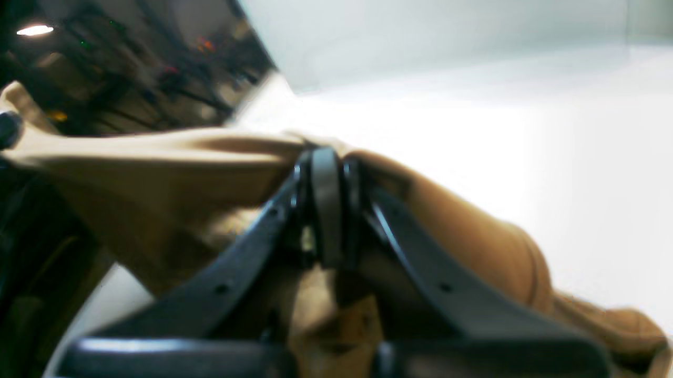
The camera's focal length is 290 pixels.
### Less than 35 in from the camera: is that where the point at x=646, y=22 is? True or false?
True.

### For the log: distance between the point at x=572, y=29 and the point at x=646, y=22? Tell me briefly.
It's about 3.6 in.

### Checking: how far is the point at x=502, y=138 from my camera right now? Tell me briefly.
Roughly 15.6 in from the viewpoint.

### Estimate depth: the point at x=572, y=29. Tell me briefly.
I'd estimate 18.0 in.

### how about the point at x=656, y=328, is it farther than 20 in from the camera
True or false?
False.

